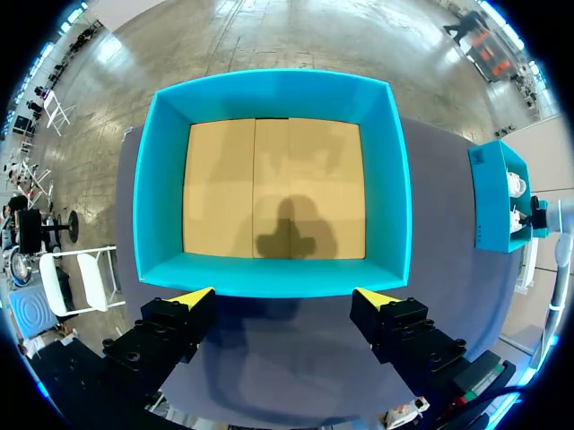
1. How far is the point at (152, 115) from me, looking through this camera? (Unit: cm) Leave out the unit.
20.7
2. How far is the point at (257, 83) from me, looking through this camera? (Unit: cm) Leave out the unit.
23.1
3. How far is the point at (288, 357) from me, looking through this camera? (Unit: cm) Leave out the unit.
34.2
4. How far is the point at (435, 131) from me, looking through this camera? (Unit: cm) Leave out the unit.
34.7
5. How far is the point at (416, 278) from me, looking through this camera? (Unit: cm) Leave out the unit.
34.5
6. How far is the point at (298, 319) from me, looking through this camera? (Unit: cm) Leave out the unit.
34.2
